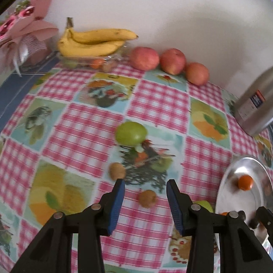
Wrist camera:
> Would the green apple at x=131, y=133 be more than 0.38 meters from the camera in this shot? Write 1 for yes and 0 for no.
0
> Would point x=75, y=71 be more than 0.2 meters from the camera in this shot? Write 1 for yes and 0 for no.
1
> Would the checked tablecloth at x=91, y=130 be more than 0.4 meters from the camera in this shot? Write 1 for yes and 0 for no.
0
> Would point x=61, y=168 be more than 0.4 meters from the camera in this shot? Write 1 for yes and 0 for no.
0
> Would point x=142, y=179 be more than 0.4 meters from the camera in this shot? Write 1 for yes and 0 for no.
0
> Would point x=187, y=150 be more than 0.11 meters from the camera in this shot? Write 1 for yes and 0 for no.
1
